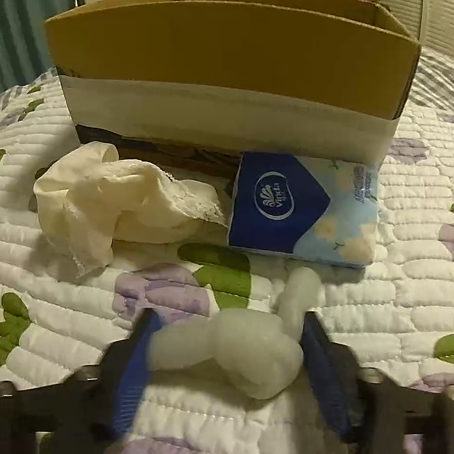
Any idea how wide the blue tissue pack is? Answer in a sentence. The blue tissue pack is roughly 2.8 inches across.
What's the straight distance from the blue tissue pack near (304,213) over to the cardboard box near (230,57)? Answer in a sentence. From the blue tissue pack to the cardboard box it is 3.2 inches.
